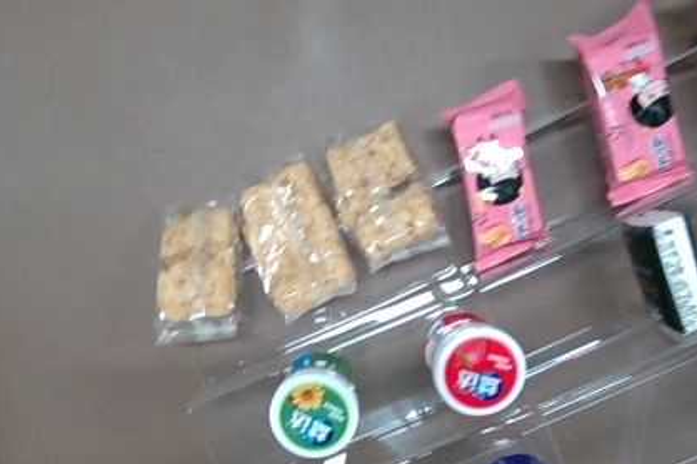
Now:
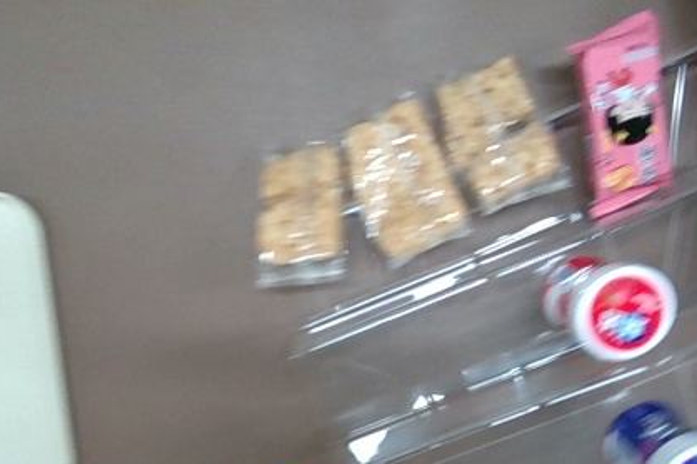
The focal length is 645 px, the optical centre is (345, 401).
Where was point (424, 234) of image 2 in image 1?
[313, 291]
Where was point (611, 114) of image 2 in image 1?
[483, 176]
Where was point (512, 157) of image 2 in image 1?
[393, 217]
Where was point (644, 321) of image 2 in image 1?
[497, 380]
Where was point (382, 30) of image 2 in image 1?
[273, 97]
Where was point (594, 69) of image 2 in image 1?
[463, 135]
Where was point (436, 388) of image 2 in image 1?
hidden
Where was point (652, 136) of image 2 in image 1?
[523, 196]
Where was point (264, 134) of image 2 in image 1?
[165, 195]
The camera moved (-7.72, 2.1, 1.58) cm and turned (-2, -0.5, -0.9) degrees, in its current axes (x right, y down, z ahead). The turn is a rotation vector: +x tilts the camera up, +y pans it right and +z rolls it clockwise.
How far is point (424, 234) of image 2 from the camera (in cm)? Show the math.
Match in image 1: (313, 291)
Lens distortion: small
Without the rotation = (313, 291) rotated by (2, 0.5, 0.9) degrees = (320, 267)
Disparity in x = 320 - 424 = -104 px
Pixels from centre = 320 - 345 = -25 px
Depth = (focal length × move right - pixels from centre × move ahead) / disparity = (645 × (-7.72) - (-25) × 1.58) / (-104) = (-4979.4 - (-39.5)) / (-104) = -4939.9 / (-104) = 47.5 cm
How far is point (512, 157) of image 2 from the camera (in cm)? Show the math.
Match in image 1: (393, 217)
Lens distortion: small
Without the rotation = (393, 217) rotated by (2, 0.5, 0.9) degrees = (402, 193)
Disparity in x = 402 - 512 = -110 px
Pixels from centre = 402 - 345 = 57 px
Depth = (focal length × move right - pixels from centre × move ahead) / disparity = (645 × (-7.72) - 57 × 1.58) / (-110) = (-4979.4 - 90.06) / (-110) = -5069.46 / (-110) = 46.1 cm
